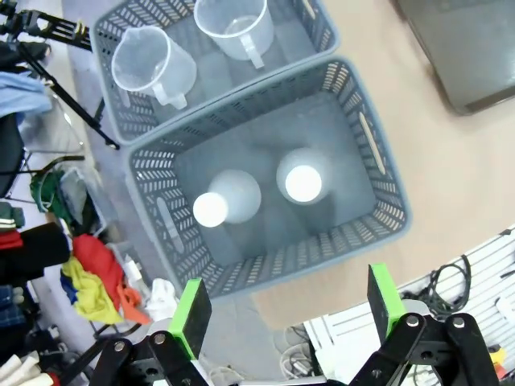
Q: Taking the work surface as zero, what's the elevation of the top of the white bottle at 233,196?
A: 5.8 in
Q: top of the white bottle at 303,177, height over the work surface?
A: 5.8 in
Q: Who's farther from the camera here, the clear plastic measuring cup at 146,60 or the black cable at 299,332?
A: the black cable
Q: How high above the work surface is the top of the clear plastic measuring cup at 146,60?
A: 4.9 in
